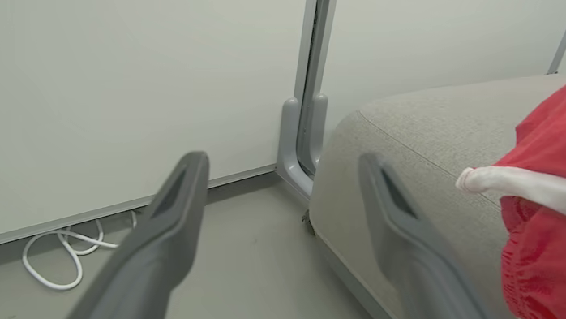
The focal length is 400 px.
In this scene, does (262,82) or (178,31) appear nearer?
(178,31)

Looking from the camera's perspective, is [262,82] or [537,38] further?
[537,38]

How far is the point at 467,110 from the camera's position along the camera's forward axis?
21.68 inches

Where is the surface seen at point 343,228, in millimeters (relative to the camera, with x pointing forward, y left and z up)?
(601, -92, -104)

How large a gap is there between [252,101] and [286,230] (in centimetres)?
27.9

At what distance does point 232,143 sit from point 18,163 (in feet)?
1.204

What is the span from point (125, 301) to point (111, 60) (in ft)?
2.023

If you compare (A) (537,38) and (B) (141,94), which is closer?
(B) (141,94)

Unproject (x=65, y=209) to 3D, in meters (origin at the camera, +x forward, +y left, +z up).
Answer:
(0.693, 0.375, -0.086)

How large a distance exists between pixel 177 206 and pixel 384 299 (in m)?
0.510

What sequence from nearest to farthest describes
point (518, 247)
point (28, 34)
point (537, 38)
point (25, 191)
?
point (518, 247) < point (28, 34) < point (25, 191) < point (537, 38)

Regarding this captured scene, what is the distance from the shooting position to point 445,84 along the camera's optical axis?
43.09 inches

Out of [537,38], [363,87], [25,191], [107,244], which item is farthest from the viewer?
[537,38]

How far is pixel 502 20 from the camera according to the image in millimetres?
1070

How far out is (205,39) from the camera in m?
0.672

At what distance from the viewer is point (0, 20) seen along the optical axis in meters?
0.509

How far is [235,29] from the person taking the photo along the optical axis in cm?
69.2

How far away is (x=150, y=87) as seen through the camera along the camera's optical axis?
0.664m

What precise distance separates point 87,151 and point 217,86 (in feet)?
0.806

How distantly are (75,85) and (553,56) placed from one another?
1.487 meters

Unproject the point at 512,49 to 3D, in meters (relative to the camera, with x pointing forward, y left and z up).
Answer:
(1.174, -0.713, 0.342)

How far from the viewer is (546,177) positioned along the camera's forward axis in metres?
0.168

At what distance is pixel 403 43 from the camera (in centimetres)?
92.7
